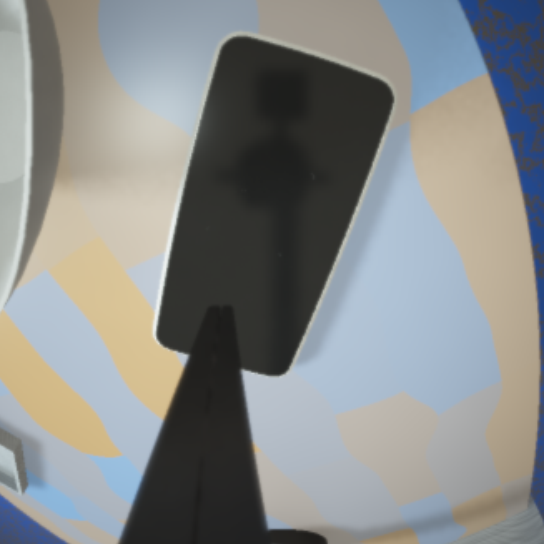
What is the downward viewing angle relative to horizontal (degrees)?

63

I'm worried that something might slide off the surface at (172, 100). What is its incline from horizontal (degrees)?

0

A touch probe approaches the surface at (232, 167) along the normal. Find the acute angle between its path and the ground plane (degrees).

90

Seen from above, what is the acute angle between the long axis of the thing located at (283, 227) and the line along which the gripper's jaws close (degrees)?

74

